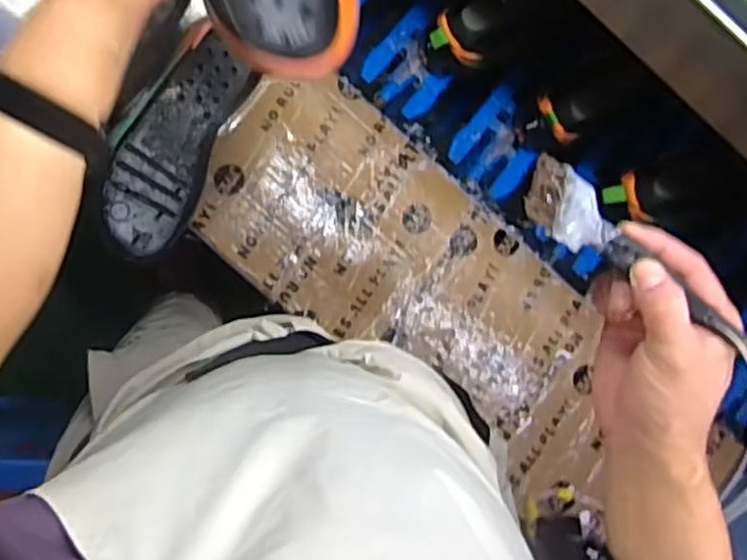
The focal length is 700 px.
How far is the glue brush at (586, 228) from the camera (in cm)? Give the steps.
Opposite edges: (534, 172), (744, 353)
True size across the view ≈ 16.3 cm
Apparent size = √((744 - 534)² + (353 - 172)²) = 277 px
Depth = focal length × true size / apparent size = 700 × 16.3 / 277 = 41.2 cm
